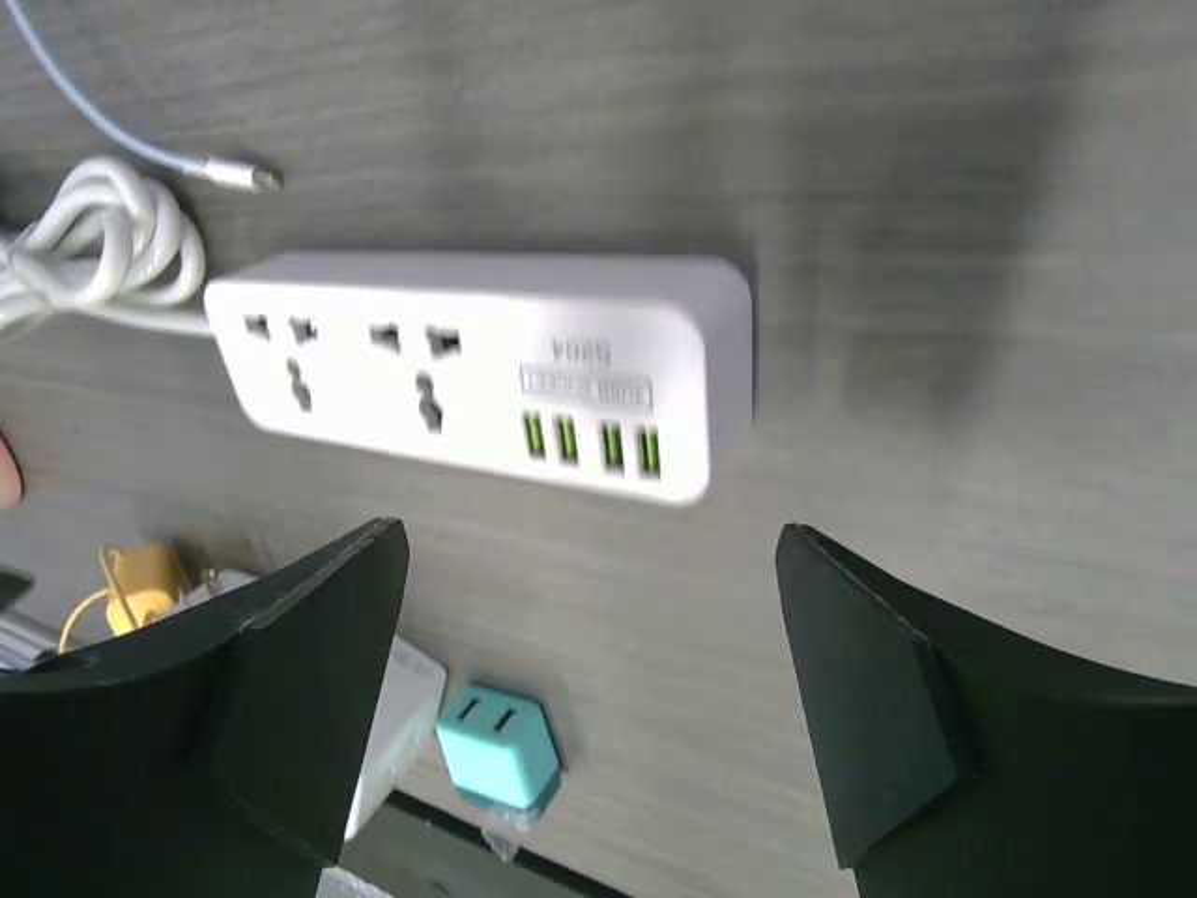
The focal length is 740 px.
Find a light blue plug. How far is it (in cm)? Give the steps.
Pixel: (492, 730)
Endpoints: (478, 685), (520, 811)
Apparent span = sqrt((520 - 478)**2 + (811 - 685)**2) = 133 px
Real span ~ 5.1 cm
Distance = focal length * real span / apparent span = 740 * 5.1 / 133 = 28.4 cm
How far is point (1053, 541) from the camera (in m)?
0.166
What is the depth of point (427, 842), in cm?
40.8
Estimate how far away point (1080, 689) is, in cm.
6.4
